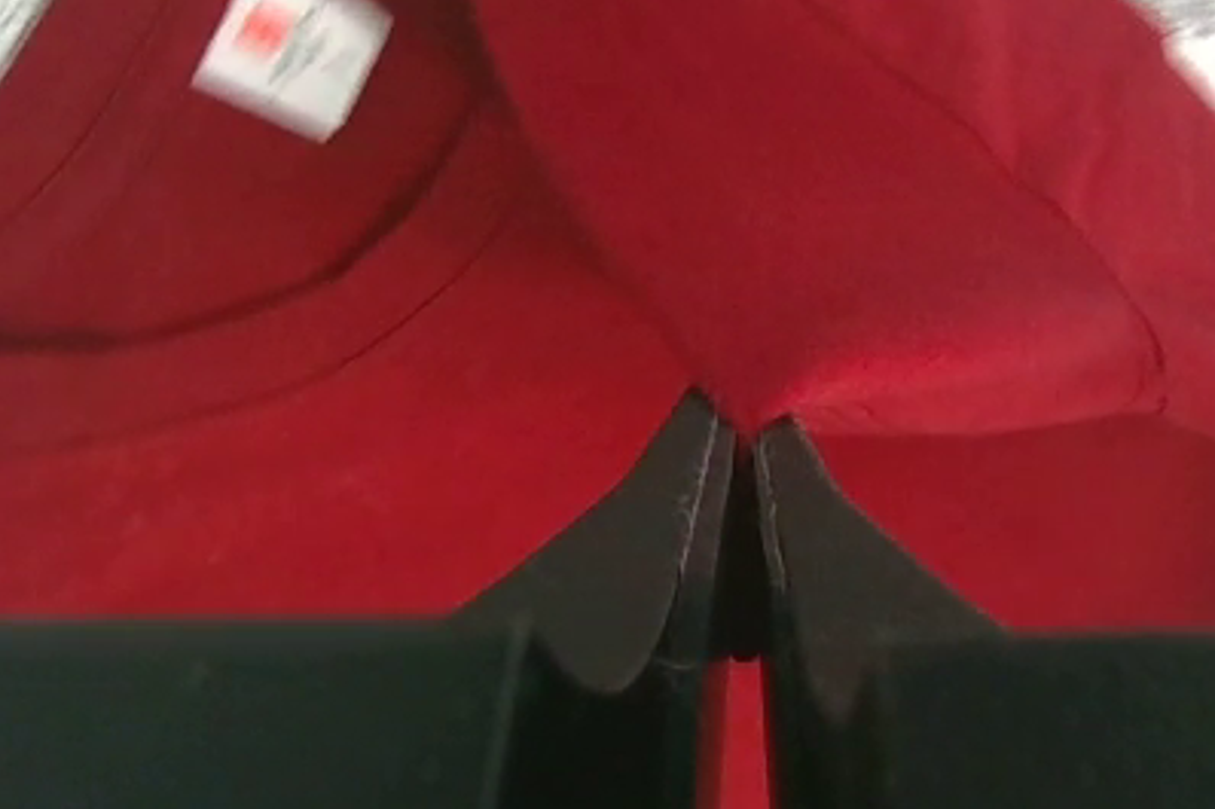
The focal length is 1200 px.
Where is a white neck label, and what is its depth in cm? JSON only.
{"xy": [297, 44], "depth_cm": 22.1}
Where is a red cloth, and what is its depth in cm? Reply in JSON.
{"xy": [209, 328], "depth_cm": 22.7}
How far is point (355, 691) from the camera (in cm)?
3.2
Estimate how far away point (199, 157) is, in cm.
21.7
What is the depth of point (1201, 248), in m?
0.398
